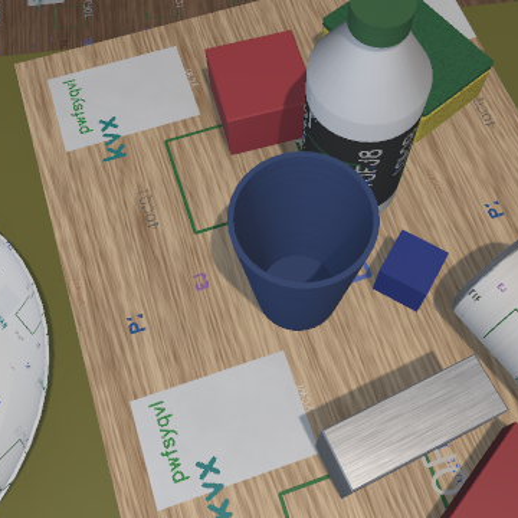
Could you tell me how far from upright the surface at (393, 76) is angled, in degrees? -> 31°
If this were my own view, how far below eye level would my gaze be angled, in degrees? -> 67°
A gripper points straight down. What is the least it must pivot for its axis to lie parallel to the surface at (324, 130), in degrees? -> 0°
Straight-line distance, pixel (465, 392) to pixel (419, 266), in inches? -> 3.4 inches
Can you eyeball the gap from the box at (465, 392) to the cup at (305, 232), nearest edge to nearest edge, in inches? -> 2.2 inches
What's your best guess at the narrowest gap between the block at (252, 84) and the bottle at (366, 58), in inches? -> 0.3 inches
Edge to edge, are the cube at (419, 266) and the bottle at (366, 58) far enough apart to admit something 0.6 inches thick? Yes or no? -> Yes
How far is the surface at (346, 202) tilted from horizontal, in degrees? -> 84°
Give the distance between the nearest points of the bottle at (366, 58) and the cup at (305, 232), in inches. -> 0.7 inches
